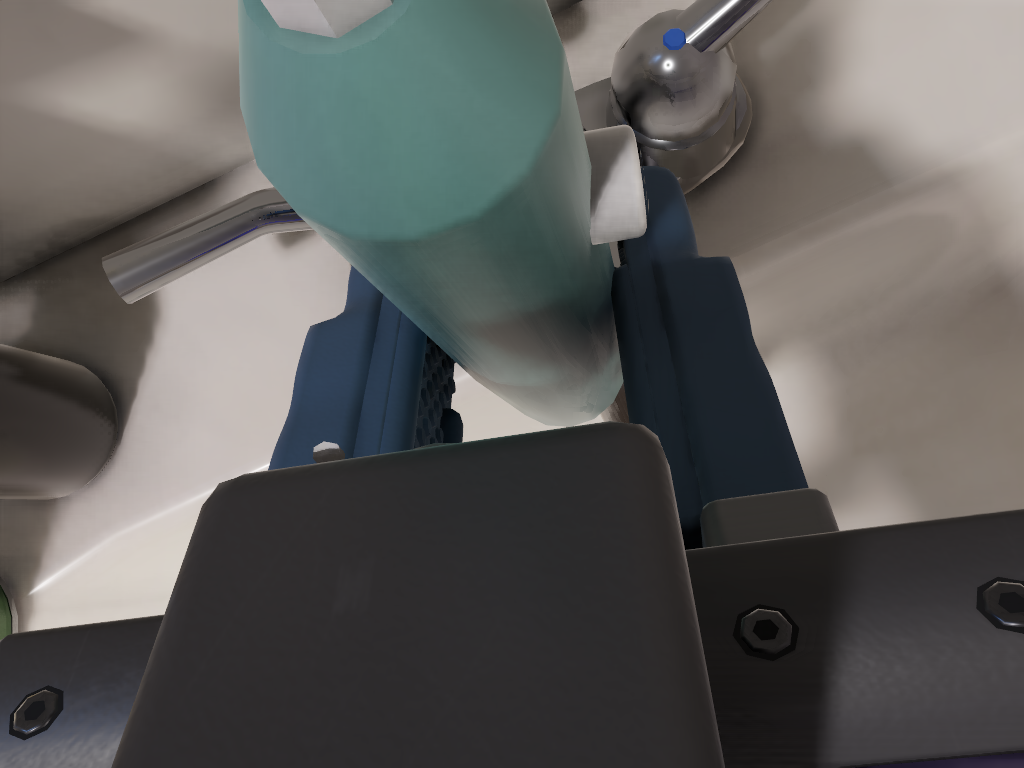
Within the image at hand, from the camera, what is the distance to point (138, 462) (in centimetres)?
35.0

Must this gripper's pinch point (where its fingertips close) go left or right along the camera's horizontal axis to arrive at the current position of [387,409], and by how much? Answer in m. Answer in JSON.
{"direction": "left", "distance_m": 0.019}

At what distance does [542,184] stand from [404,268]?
0.045 ft

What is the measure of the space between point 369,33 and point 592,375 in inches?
3.91

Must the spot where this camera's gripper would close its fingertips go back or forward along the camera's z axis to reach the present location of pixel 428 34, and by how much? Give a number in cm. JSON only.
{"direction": "back", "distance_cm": 10.2}

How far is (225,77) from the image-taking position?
0.998 ft

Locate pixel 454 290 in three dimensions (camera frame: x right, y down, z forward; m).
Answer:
(-0.005, -0.009, 0.080)

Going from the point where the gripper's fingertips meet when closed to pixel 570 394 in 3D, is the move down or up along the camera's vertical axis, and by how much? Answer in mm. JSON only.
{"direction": "down", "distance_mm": 24}

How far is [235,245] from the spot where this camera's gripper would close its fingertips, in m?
0.144

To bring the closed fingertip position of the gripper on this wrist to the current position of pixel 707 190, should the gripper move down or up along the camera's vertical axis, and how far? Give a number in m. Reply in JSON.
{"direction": "up", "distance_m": 0.050}

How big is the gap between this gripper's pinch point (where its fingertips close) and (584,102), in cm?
18.3

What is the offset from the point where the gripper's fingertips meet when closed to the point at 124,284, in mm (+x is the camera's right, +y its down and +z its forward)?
(-118, -7, 105)

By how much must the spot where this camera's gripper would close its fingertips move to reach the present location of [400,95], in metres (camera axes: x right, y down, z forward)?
(-0.010, 0.004, -0.101)

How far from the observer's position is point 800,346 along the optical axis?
1.305 feet

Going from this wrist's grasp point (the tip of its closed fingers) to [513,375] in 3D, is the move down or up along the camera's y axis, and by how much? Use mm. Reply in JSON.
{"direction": "down", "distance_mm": 21}

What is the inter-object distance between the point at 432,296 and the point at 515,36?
2.8cm

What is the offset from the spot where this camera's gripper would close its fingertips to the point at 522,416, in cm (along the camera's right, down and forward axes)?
(0.1, 3.6, 21.6)

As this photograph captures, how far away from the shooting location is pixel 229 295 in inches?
13.90

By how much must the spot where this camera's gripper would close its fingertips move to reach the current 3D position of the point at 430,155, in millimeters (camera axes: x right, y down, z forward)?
(-9, 7, -96)

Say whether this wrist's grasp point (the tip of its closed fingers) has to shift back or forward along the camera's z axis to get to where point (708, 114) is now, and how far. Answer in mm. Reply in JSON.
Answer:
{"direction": "forward", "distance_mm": 123}
